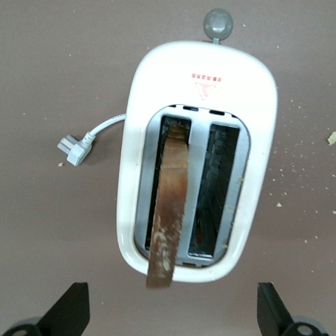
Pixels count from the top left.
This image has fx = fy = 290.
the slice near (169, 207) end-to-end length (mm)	137
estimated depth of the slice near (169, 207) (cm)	18.1
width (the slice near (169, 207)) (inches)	0.7
